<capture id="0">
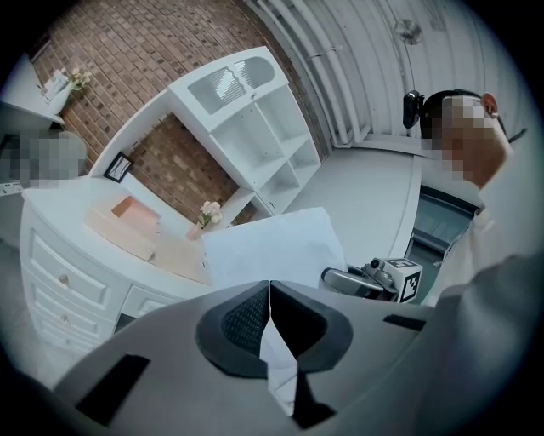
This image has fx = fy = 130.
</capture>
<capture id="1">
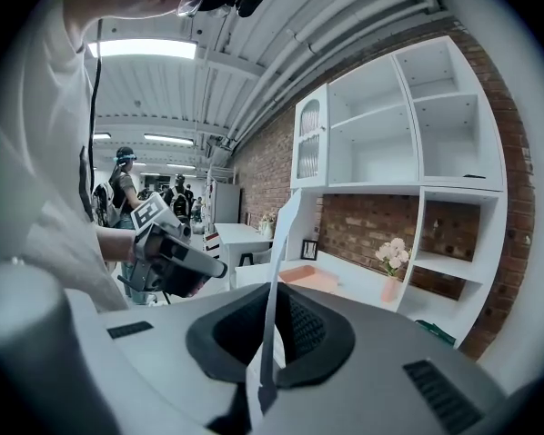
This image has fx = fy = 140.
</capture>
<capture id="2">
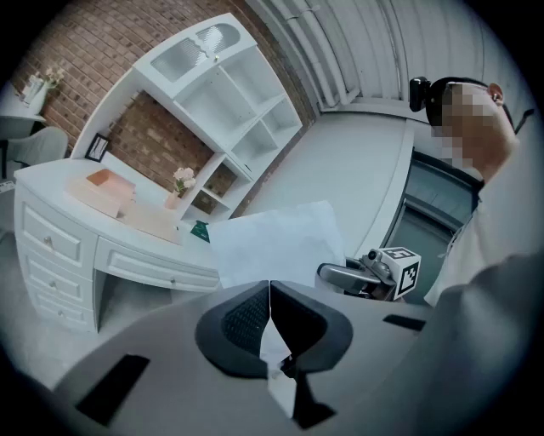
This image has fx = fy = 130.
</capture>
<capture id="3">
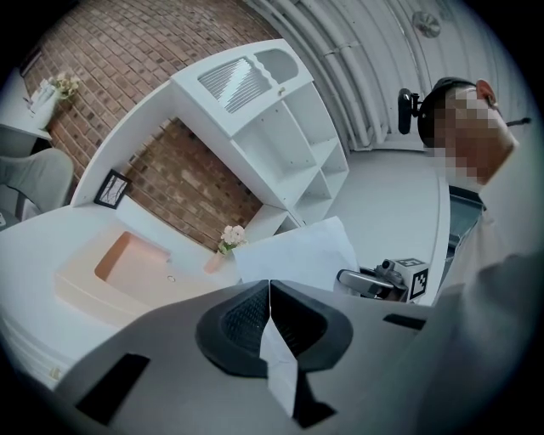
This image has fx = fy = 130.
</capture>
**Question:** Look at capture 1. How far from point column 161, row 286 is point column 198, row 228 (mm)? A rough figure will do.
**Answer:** 4835 mm.

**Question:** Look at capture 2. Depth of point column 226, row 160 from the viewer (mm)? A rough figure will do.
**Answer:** 783 mm.

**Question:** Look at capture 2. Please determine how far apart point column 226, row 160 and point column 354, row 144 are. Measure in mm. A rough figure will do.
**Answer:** 1158 mm.

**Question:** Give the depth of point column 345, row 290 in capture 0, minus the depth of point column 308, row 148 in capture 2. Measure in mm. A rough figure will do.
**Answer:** -1114 mm.

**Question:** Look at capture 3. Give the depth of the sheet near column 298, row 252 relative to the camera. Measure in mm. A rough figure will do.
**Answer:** 205 mm.

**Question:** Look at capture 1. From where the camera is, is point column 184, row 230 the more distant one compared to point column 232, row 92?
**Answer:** No.

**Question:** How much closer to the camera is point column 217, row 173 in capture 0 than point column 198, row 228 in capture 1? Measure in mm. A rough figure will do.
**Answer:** 3516 mm.

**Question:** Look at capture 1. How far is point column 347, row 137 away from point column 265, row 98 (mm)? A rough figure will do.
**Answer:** 1457 mm.

